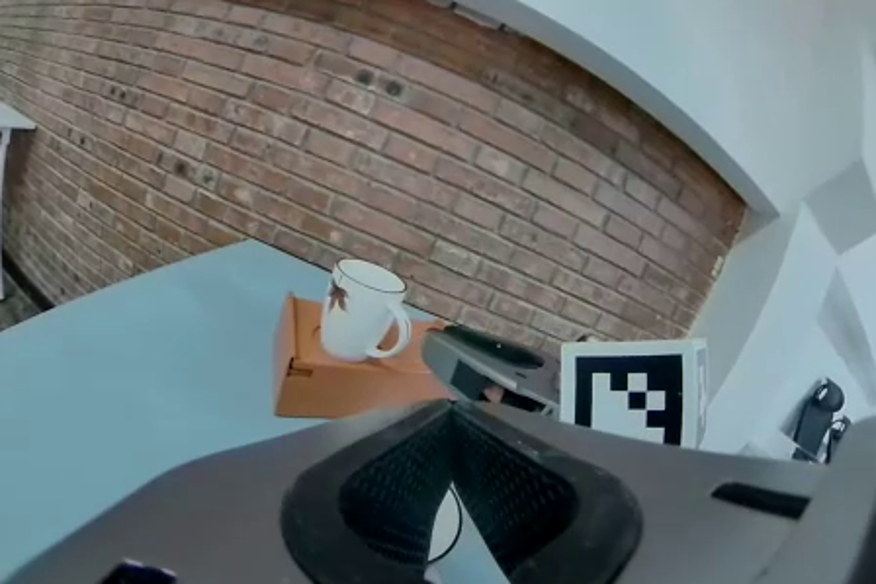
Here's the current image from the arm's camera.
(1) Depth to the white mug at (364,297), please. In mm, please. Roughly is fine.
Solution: 260
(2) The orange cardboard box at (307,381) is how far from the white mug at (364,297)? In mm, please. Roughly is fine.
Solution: 99
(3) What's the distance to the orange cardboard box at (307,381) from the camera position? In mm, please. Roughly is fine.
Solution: 255
